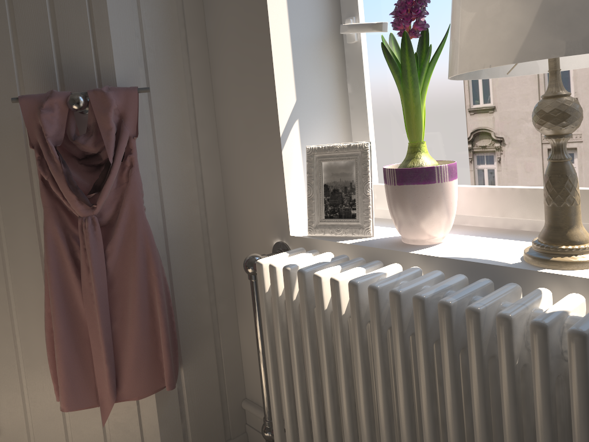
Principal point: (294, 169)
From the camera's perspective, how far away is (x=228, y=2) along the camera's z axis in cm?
138

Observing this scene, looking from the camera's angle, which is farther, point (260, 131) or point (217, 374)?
point (217, 374)

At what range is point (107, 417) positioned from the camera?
1.31 meters

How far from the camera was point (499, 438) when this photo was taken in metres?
0.78

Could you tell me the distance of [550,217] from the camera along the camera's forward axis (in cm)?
86

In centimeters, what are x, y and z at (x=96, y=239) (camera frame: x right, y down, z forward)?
(-50, 18, 129)

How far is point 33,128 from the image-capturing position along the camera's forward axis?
1.26 m

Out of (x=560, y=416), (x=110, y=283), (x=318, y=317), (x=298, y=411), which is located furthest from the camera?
(x=110, y=283)

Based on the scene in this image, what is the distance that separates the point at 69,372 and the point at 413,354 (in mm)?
892

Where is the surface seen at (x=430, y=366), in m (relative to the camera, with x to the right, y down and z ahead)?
(0.22, 0.32, 0.82)

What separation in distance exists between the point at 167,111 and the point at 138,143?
0.12 meters

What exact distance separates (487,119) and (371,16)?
42cm

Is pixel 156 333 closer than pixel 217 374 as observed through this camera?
Yes

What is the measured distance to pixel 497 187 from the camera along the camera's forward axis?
1.12 m

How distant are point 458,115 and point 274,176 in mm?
479

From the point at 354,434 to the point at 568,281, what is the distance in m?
0.49

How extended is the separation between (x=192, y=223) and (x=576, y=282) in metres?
0.98

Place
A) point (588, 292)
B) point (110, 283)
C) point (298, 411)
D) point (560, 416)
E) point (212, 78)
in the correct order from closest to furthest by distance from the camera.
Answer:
point (560, 416)
point (588, 292)
point (298, 411)
point (110, 283)
point (212, 78)

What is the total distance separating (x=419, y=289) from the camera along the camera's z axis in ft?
2.88

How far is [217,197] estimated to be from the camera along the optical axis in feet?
4.91

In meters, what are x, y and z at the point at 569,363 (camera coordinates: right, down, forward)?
(0.35, 0.25, 0.65)

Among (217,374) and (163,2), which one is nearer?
(163,2)

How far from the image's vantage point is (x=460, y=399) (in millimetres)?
787
